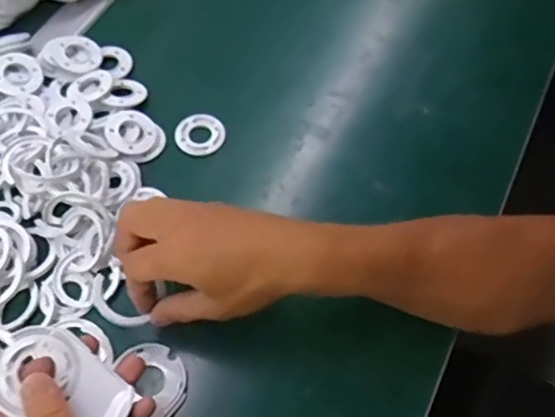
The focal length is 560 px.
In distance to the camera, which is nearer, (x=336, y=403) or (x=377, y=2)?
(x=336, y=403)

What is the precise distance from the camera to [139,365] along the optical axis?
361mm

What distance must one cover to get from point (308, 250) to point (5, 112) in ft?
1.061

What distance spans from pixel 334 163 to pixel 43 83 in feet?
0.959

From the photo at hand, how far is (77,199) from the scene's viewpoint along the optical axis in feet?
1.462

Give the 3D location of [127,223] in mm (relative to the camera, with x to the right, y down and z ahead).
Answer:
(-101, 10, 379)

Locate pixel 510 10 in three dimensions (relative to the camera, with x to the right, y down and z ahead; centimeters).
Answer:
(29.7, -25.2, 71.9)

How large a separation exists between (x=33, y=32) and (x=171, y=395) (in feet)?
1.379

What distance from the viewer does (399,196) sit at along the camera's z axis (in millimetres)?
492

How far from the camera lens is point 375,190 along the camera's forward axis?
48.9cm

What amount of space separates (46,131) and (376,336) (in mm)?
330

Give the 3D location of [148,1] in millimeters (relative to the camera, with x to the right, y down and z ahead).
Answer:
(-143, -230, 635)

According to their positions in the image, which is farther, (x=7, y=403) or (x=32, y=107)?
(x=32, y=107)

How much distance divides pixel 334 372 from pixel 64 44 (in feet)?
1.306

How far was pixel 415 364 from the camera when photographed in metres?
0.414

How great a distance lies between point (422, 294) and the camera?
37.9 cm

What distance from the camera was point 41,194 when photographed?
0.466 metres

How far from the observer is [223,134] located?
20.50 inches

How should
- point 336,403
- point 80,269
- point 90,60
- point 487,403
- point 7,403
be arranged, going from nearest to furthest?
point 7,403
point 336,403
point 80,269
point 487,403
point 90,60

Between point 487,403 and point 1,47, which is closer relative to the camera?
point 487,403

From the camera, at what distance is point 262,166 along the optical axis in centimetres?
51.5

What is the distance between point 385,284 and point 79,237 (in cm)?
25.0

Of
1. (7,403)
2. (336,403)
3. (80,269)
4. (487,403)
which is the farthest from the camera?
(487,403)
